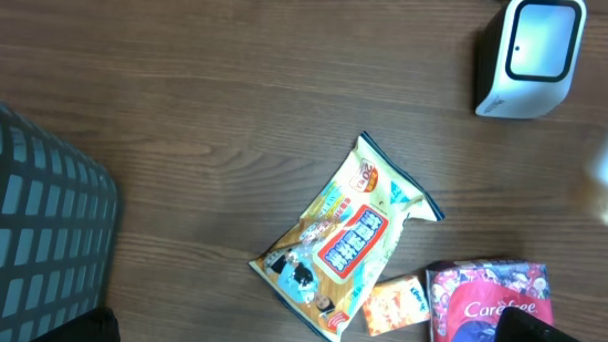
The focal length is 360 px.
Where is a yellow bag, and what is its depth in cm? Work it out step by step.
Location: (322, 266)
Opposite edges: (290, 307), (406, 174)
Span in the image = √((406 − 290)² + (307 − 174)²) = 176 px
Actual span ≈ 20.3 cm
Depth = focal length × actual span / span in the image = 360 × 20.3 / 176 = 41.5 cm
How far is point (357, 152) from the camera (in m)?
0.440
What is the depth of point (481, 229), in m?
0.453
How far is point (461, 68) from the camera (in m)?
0.472
